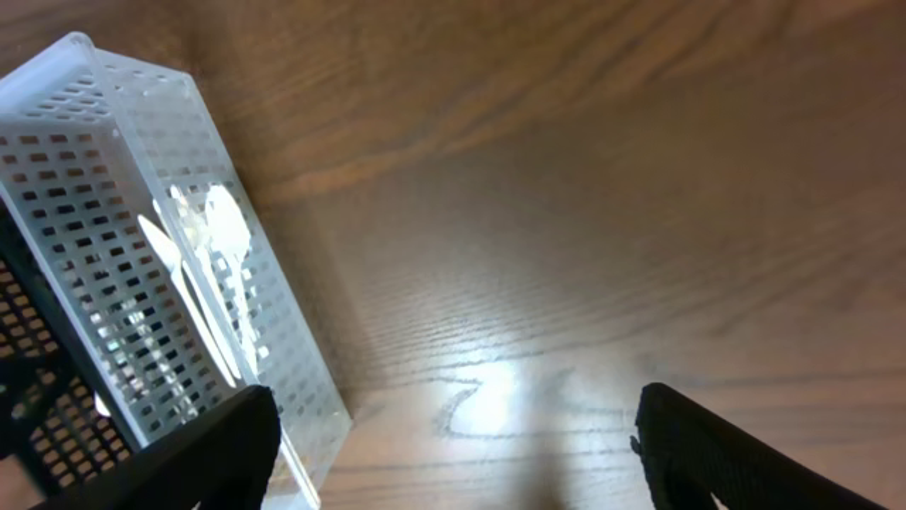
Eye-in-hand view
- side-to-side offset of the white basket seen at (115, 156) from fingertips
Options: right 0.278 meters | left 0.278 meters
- left 0.278 meters
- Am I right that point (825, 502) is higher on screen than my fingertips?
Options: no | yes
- no
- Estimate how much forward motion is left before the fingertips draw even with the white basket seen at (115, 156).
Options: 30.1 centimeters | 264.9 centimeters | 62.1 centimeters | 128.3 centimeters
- 30.1 centimeters
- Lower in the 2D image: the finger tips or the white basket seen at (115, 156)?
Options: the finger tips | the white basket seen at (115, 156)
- the finger tips
